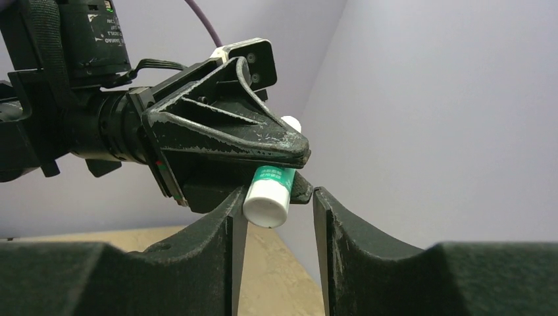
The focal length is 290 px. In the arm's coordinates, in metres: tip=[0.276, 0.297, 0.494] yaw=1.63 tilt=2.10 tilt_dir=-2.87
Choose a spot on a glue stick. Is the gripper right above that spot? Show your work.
Glue stick: pixel (268, 197)
Going straight down, the gripper lands at: (280, 212)
Error right in the image: about -0.011 m
Error up in the image: about -0.026 m, after correcting for the viewing angle (in raw pixels, the point is above the landing spot)
Image right, in the arm's axes = (cos(yaw), sin(yaw)) = (cos(1.63), sin(1.63)) = (-0.059, 0.998)
Image up, in the arm's axes = (-sin(yaw), cos(yaw)) = (-0.998, -0.059)
Move = error right * image right + error up * image up = -0.011 * (-0.059, 0.998) + (-0.026) * (-0.998, -0.059) = (0.027, -0.009) m
New position = tip + move = (0.276, 0.297) + (0.027, -0.009) = (0.303, 0.288) m
Distance to move = sqrt(0.027^2 + (-0.009)^2) = 0.028 m
Lined up (within 0.02 m)? 0.028 >= 0.02, so no
